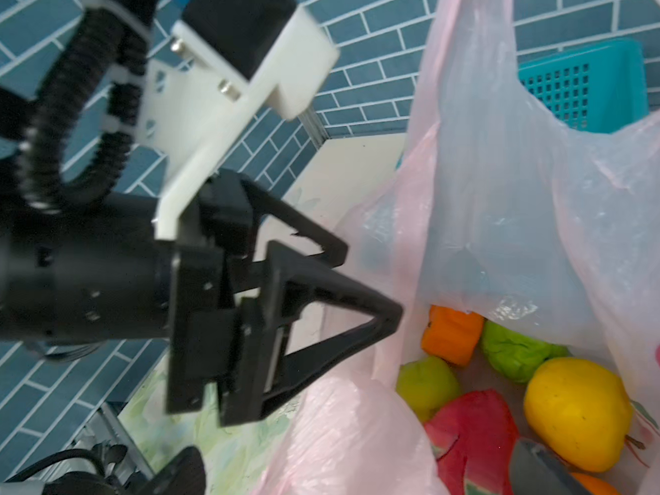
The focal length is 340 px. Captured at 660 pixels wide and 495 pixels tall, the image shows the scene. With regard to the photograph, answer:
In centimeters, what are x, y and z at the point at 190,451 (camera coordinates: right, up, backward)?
(-3.8, -5.2, -9.1)

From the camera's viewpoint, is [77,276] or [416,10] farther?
[416,10]

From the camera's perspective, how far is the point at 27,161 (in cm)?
10.0

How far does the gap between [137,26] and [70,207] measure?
0.056 m

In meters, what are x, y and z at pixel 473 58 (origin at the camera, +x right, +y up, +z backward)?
(0.073, 0.089, -0.171)

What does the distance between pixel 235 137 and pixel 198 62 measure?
0.083 feet

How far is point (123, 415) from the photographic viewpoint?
60.2 centimetres

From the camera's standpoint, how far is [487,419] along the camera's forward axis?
24.4 centimetres

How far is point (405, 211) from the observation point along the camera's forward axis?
0.200 meters

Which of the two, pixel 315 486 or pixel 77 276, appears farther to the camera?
pixel 315 486

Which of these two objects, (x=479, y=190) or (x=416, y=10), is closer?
(x=479, y=190)

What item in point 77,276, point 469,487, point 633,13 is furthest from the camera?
point 633,13

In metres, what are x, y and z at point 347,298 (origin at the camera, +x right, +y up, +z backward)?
(0.008, -0.021, -0.143)

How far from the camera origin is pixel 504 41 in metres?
0.165

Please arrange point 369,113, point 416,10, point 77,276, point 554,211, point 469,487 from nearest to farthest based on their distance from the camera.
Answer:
point 77,276
point 554,211
point 469,487
point 416,10
point 369,113

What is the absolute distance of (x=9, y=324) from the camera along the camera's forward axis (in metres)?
0.111

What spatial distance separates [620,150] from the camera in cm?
15.4

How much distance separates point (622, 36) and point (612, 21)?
0.077 ft

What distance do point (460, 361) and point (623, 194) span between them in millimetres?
202

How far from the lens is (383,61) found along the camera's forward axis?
2.211 ft

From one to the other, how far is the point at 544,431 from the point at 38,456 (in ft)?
2.554

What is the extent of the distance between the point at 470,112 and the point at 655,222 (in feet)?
0.343

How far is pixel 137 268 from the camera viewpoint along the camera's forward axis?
4.68 inches
